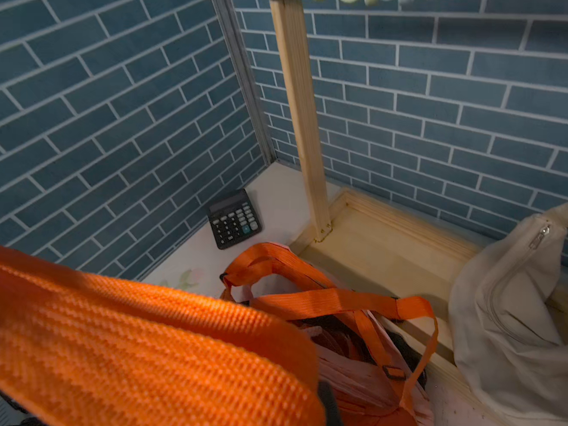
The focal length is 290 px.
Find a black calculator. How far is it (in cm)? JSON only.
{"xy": [231, 215], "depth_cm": 76.8}
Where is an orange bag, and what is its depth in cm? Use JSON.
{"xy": [384, 405], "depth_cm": 32.6}
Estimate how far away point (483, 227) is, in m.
0.64
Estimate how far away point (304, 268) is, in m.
0.54
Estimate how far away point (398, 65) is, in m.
0.53
